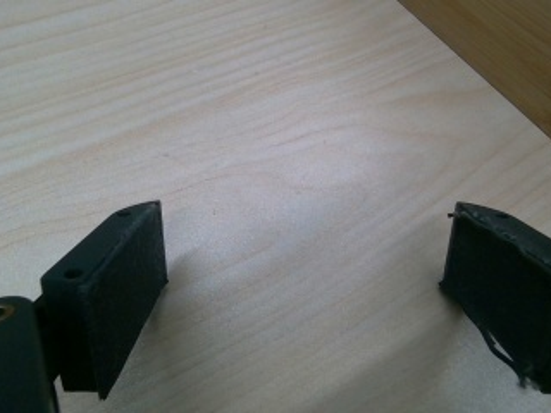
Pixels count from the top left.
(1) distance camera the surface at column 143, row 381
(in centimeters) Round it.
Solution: I'd estimate 9 cm.
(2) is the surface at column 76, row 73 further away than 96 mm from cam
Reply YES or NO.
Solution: YES.
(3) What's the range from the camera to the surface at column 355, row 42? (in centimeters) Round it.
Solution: 15 cm or so.
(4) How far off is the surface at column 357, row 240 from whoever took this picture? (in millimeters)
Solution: I'd say 107 mm.
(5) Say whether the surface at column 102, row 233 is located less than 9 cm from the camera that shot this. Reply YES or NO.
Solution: YES.
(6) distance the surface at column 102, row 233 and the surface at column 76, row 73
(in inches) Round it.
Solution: About 4 in.
